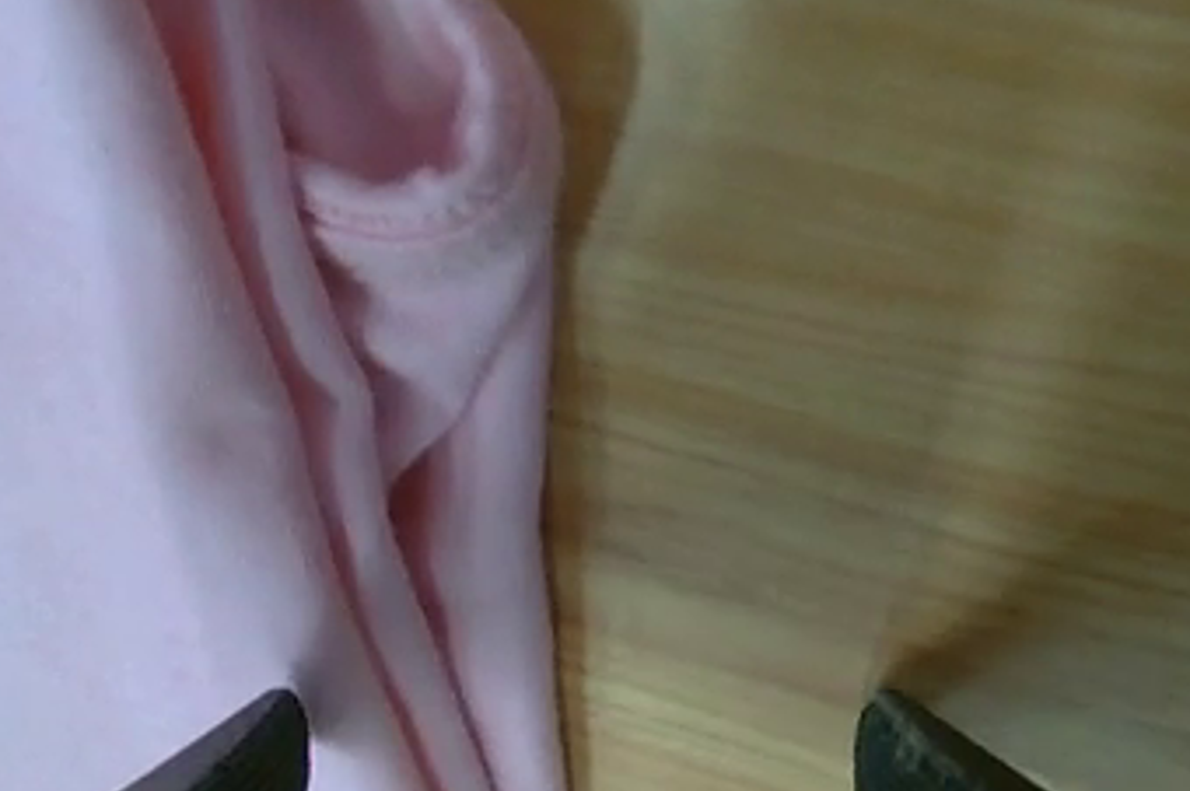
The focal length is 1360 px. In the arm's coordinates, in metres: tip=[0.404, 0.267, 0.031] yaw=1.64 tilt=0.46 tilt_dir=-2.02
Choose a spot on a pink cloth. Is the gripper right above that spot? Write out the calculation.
Pink cloth: pixel (22, 288)
Where the gripper would land: (629, 655)
Error right in the image: about -0.056 m
Error up in the image: about 0.046 m
Image right, in the arm's axes = (cos(yaw), sin(yaw)) = (cos(1.64), sin(1.64)) = (-0.069, 0.998)
Image up, in the arm's axes = (-sin(yaw), cos(yaw)) = (-0.998, -0.069)
Move = error right * image right + error up * image up = -0.056 * (-0.069, 0.998) + 0.046 * (-0.998, -0.069) = (-0.042, -0.059) m
New position = tip + move = (0.404, 0.267) + (-0.042, -0.059) = (0.362, 0.208) m
Distance to move = sqrt((-0.042)^2 + (-0.059)^2) = 0.072 m
Lined up (within 0.02 m)? 0.072 >= 0.02, so no
